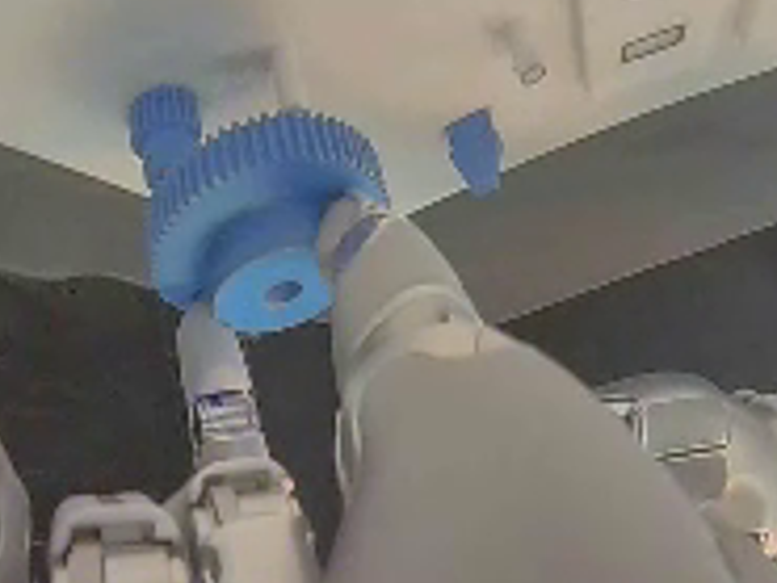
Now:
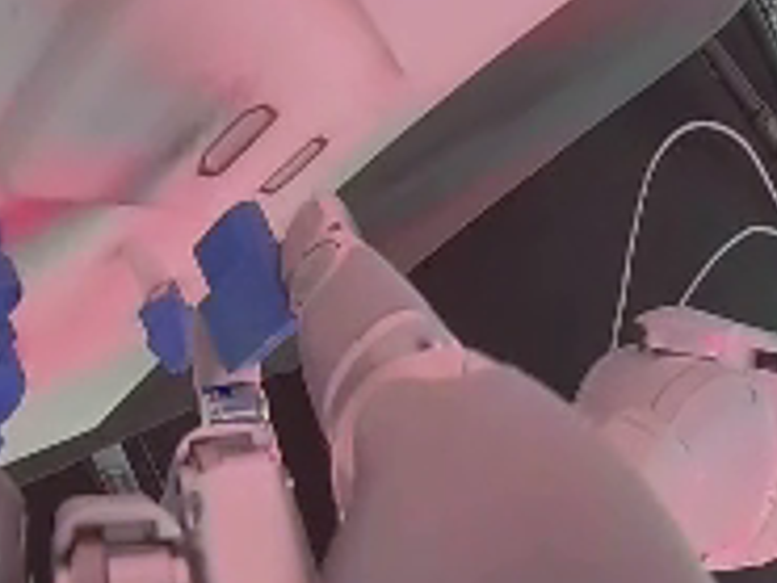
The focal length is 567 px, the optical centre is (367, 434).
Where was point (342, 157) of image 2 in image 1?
[663, 80]
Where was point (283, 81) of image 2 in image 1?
out of view
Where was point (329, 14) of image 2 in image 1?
out of view
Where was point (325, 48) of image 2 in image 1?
out of view
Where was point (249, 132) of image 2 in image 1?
out of view
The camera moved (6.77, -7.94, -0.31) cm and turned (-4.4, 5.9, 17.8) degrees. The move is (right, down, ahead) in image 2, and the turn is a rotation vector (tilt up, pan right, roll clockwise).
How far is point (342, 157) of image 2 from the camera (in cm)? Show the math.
In image 1: (663, 80)
Lens distortion: too large to triangulate
Depth ~ 20.1 cm
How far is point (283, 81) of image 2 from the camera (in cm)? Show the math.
In image 1: out of view, so can't triangulate
Depth ~ 12.7 cm
